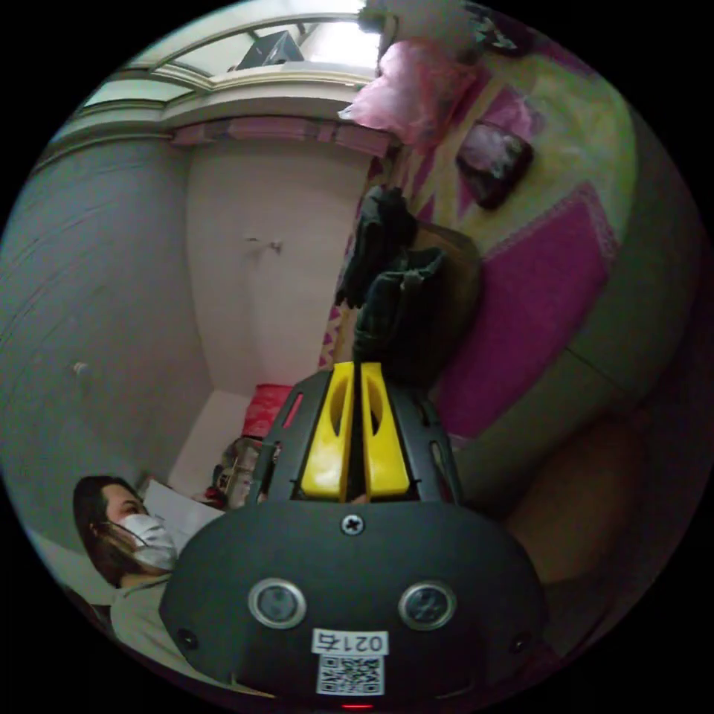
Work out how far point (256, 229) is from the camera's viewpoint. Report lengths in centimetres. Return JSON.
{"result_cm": 215.8}
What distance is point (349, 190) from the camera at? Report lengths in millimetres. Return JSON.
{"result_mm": 1901}
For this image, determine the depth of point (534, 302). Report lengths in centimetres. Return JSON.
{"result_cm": 18.0}
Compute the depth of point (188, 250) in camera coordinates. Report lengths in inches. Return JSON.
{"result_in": 87.1}
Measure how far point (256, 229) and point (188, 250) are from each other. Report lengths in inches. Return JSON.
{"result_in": 46.8}
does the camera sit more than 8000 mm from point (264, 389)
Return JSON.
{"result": false}
